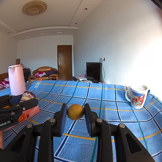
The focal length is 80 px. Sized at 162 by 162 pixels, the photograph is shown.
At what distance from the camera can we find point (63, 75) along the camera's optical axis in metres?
4.59

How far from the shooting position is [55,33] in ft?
11.80

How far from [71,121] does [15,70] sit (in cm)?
48.9

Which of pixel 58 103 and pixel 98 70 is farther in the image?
pixel 98 70

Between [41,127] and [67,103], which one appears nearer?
[41,127]

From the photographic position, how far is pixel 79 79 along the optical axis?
7.590ft

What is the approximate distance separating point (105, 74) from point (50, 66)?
11.247 feet

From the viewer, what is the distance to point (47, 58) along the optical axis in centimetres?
397.1

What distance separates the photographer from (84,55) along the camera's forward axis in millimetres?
2834

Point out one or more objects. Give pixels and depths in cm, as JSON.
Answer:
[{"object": "round yellow-brown fruit", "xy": [75, 111], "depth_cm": 10.3}]

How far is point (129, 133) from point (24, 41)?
5.28 m

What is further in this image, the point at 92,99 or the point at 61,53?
the point at 61,53

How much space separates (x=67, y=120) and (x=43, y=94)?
0.28m

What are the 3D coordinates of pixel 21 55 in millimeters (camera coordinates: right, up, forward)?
(-3490, 1601, 3330)

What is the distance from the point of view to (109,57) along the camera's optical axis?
1.51 meters

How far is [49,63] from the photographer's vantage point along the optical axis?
4.09 metres

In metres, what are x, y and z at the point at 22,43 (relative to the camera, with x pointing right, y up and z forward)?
(-3.405, 2.389, 3.200)

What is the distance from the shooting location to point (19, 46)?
3.17 m
